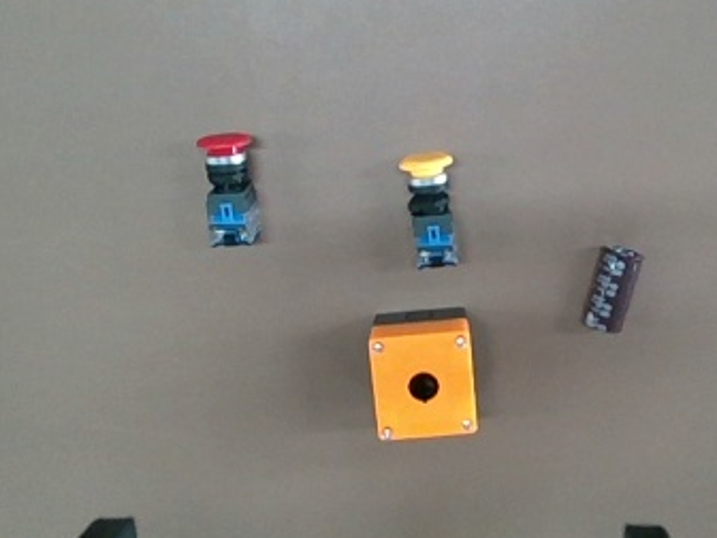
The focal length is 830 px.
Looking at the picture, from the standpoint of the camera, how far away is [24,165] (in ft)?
2.089

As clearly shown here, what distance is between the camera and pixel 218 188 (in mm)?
603

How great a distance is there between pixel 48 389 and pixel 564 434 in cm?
41.2

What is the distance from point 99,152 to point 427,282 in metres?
0.263

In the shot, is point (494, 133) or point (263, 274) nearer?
point (494, 133)

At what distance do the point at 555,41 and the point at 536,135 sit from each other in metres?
0.069

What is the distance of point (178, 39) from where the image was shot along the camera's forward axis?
60.4 cm

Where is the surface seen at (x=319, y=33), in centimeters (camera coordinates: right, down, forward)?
(-2.8, -16.9, 59.4)

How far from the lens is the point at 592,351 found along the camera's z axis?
0.636m

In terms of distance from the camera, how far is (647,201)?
603mm

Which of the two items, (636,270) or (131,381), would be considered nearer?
(636,270)

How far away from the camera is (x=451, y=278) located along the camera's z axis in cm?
63.1

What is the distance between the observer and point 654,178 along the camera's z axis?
59.9 cm

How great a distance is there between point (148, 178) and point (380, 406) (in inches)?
9.52

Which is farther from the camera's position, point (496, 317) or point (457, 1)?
point (496, 317)

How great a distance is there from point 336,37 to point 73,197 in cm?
23.1

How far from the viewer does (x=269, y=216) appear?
2.071 ft

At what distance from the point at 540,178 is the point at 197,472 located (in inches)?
14.26

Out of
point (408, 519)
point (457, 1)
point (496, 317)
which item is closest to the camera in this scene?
point (457, 1)

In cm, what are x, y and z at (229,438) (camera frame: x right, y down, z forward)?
(-10.2, 13.6, 67.9)

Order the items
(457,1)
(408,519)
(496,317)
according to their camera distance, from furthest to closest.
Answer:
1. (408,519)
2. (496,317)
3. (457,1)

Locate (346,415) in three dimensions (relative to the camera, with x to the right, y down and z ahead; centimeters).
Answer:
(-0.8, 11.6, 66.6)

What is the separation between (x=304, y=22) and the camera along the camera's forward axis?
593 millimetres
